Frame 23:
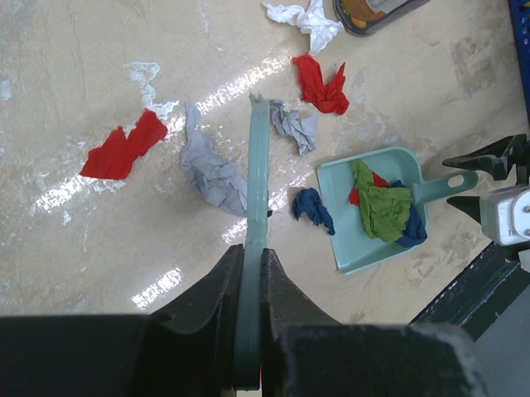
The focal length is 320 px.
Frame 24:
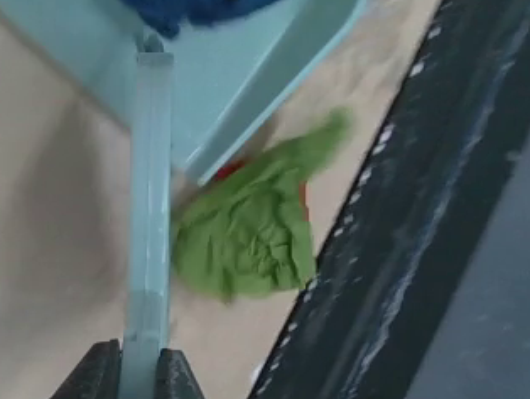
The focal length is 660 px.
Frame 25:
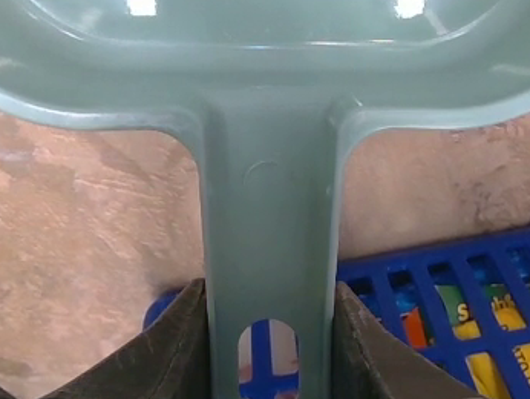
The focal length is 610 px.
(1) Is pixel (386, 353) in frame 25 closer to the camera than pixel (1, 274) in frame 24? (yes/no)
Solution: yes
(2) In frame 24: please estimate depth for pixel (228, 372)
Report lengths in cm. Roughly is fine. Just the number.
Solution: 34
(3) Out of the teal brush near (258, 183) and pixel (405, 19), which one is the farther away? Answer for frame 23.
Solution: pixel (405, 19)
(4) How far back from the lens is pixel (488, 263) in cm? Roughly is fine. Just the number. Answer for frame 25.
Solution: 22
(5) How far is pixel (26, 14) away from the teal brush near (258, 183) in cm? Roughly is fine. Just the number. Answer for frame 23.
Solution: 27
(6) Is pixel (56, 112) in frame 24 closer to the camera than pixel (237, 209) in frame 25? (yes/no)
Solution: no
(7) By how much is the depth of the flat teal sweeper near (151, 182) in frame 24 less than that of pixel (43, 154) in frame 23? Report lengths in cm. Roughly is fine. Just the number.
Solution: 12
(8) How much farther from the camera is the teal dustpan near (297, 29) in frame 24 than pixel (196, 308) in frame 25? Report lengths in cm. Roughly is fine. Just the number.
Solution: 21
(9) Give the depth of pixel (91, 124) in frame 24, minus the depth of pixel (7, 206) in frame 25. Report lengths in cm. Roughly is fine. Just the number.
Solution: 8
